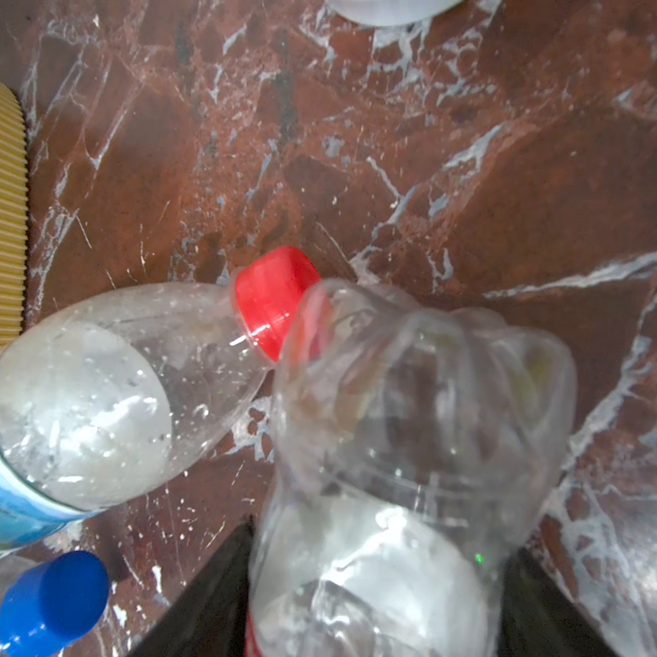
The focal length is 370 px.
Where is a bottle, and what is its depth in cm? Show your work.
Pixel: (78, 418)
Edge pixels: (40, 322), (121, 502)
Apparent size = √((121 - 40)² + (502 - 322)²) = 197 px
Physical size ≈ 5.4 cm
Distance = focal length · physical size / apparent size = 370 · 5.4 / 197 = 10.1 cm
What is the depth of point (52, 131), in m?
0.20
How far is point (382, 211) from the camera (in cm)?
13.2
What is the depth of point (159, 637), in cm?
6.1
